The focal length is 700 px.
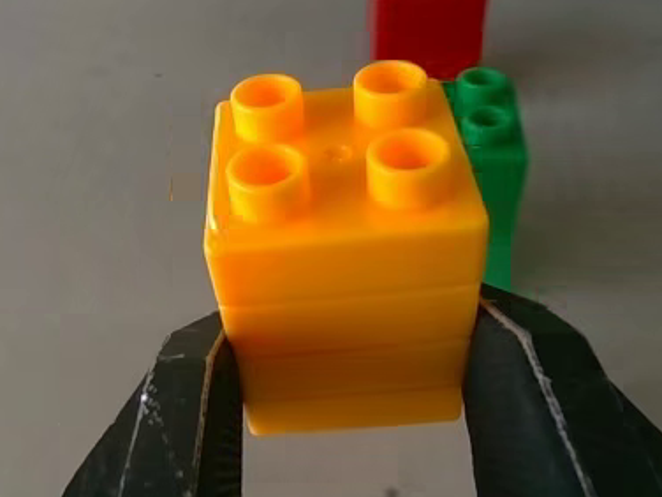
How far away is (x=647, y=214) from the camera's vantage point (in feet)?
0.561

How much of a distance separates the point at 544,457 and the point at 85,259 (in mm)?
131

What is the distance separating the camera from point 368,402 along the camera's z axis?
0.311ft

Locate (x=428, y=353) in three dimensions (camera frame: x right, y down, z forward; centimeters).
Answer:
(1.3, 1.4, 9.0)

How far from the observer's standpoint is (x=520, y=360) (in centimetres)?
7.7

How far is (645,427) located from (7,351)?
128 mm

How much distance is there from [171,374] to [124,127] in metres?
0.149

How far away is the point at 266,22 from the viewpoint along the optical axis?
256mm

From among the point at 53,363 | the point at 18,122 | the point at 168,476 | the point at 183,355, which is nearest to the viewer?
the point at 168,476

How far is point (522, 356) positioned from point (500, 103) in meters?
0.086

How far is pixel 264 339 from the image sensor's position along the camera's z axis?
89mm

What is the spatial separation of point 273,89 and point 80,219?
0.103 m

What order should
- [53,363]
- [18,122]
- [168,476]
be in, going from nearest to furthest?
[168,476] < [53,363] < [18,122]

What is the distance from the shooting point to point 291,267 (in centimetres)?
8.1

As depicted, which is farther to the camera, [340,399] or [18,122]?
[18,122]

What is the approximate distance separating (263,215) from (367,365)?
1.00 inches

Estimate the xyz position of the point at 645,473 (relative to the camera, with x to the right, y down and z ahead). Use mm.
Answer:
(28, 20, 62)

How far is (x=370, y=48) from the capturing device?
0.237 m

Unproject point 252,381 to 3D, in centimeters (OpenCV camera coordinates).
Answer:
(-1.1, 1.8, 9.3)

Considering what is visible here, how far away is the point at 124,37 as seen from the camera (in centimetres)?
25.3

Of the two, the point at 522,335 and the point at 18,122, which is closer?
the point at 522,335

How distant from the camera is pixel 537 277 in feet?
0.504
